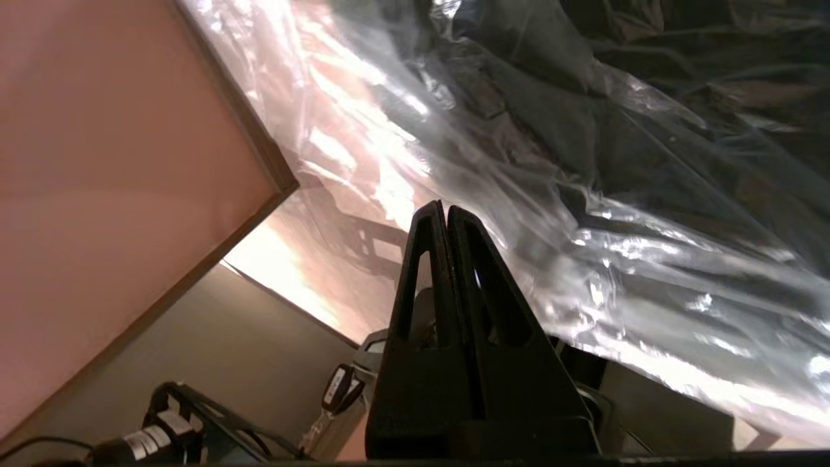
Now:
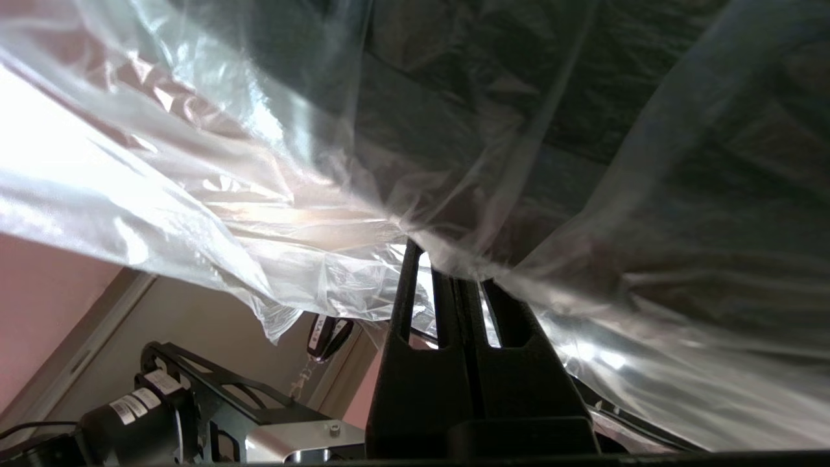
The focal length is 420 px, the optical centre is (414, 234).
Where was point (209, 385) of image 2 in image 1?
[222, 427]
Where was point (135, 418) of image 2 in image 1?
[146, 454]
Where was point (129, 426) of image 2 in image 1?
[140, 460]
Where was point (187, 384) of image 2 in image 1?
[198, 425]
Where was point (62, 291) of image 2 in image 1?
[88, 323]
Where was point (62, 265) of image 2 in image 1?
[95, 298]
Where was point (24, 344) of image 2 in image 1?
[41, 370]
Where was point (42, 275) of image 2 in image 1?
[75, 305]
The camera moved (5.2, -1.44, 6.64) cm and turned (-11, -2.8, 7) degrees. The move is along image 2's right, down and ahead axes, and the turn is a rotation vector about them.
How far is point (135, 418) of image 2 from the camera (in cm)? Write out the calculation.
Match in image 1: (146, 454)
Lens distortion: small
Without the rotation = (146, 454) rotated by (11, 2.8, -7) degrees = (215, 381)
Shift in x = 215 - 135 = 80 px
Pixels from centre = 215 - 414 = -199 px
Depth = (focal length * move right - pixels from centre * move ahead) / shift = (420 * 5.2 - (-199) * 6.64) / 80 = (2184 - (-1321.36)) / 80 = 3505.36 / 80 = 43.8 cm
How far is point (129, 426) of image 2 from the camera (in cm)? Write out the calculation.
Match in image 1: (140, 460)
Lens distortion: small
Without the rotation = (140, 460) rotated by (11, 2.8, -7) degrees = (211, 387)
Shift in x = 211 - 129 = 82 px
Pixels from centre = 211 - 414 = -203 px
Depth = (focal length * move right - pixels from centre * move ahead) / shift = (420 * 5.2 - (-203) * 6.64) / 82 = (2184 - (-1347.92)) / 82 = 3531.92 / 82 = 43.1 cm
